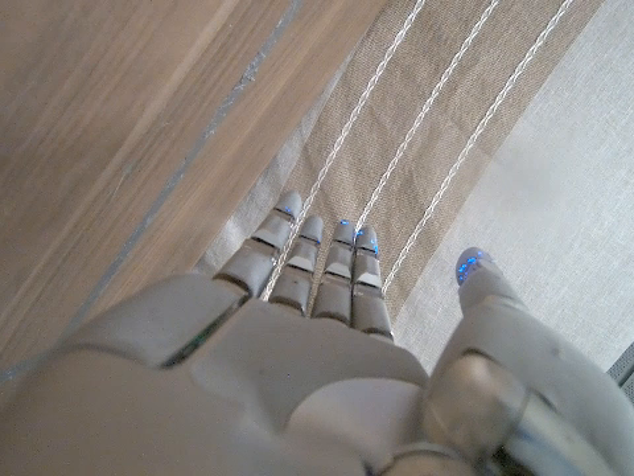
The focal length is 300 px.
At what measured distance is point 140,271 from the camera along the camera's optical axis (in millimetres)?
389

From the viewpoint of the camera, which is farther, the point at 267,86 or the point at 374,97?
the point at 374,97

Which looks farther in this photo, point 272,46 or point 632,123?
point 632,123

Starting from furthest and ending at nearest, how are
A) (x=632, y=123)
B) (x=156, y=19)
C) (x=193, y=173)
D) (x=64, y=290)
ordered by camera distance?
(x=632, y=123) → (x=193, y=173) → (x=64, y=290) → (x=156, y=19)

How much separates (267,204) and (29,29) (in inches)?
16.85

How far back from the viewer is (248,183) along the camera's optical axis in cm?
52.4

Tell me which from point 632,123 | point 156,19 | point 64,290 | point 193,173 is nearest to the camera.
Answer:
point 156,19

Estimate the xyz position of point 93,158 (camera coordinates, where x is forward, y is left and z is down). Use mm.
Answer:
(213, 140, -46)

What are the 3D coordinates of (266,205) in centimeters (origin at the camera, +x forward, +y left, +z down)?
(56.9, 9.0, -5.5)

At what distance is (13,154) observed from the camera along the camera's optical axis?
17.1cm

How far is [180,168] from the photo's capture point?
31.1 centimetres

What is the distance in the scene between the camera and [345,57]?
1.712ft

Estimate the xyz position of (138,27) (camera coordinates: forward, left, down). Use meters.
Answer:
(0.178, 0.094, -0.104)

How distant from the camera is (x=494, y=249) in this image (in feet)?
1.763

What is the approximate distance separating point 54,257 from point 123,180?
0.226ft

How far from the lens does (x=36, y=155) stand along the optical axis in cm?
18.1

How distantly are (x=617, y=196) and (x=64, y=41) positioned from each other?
78.0 centimetres

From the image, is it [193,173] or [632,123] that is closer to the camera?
[193,173]

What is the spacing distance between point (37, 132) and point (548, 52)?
0.693 m

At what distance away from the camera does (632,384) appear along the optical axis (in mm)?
909

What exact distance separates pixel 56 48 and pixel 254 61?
168 millimetres

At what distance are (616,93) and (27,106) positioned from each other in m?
0.784

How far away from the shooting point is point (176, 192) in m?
0.336
